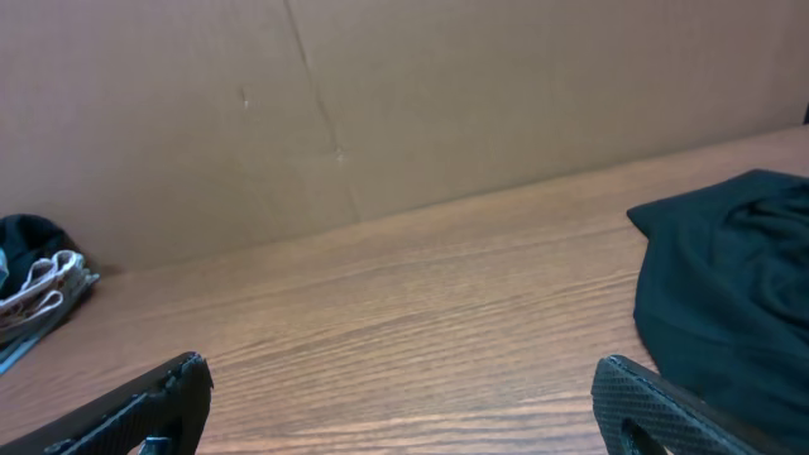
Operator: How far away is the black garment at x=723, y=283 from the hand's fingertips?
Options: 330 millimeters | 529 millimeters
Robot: 330 millimeters
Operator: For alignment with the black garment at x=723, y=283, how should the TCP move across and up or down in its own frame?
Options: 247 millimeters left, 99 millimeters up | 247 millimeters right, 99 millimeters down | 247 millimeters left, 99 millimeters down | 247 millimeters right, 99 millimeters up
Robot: 247 millimeters right, 99 millimeters down
